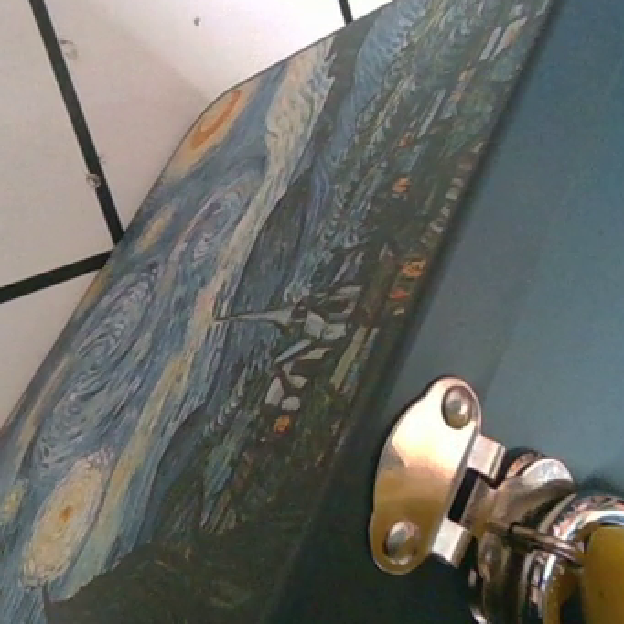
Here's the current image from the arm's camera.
Is the shiny clasp at (430, 480) leftwards compared to the claw? no
What left/right and up/down correction puts the blue box at (293, 277) dead ahead of the jaws? right 0.2 cm, up 2.8 cm
How far above or below the gripper's pointing line is the shiny clasp at (430, 480) in the wrist camera image? up 1.7 cm
Tell me how much farther the gripper must advance to line up with the blue box at (293, 277). 2.8 cm
